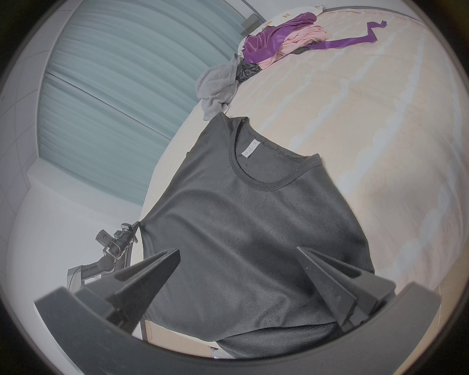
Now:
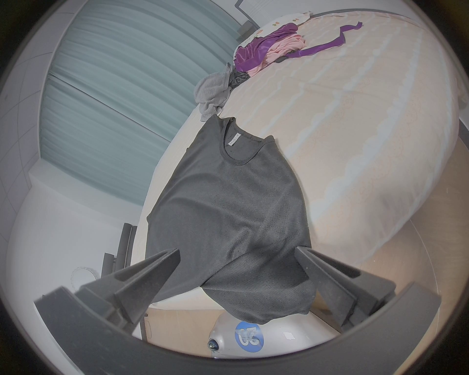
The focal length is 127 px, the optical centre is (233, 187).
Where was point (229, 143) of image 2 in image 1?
[243, 153]
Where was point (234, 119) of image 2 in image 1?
[247, 119]
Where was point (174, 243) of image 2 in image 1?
[174, 273]
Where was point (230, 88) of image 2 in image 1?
[237, 82]
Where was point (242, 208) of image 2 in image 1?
[272, 264]
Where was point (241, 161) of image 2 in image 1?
[266, 186]
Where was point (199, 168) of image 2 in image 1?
[203, 182]
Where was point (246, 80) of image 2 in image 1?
[256, 73]
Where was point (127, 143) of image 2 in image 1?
[126, 142]
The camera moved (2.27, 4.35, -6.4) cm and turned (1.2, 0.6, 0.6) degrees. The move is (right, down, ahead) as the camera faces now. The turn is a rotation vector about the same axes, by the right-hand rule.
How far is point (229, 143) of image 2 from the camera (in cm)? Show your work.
Match in image 1: (243, 153)
Lens distortion: small
Corrected for the turn = (243, 153) rotated by (-1.2, -0.6, -0.6) degrees = (241, 156)
Parallax in y = 156 - 143 = 13 px
Pixels from centre = 156 - 187 = -31 px
Depth = (focal length * move down - pixels from centre * move ahead) / parallax = (127 * 4.35 - (-31) * (-6.4)) / 13 = (552.45 - 198.4) / 13 = 354.05 / 13 = 27.2 cm
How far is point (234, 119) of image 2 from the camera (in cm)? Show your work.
Match in image 1: (247, 119)
Lens distortion: too large to triangulate
Estimated depth ≈ 30.1 cm
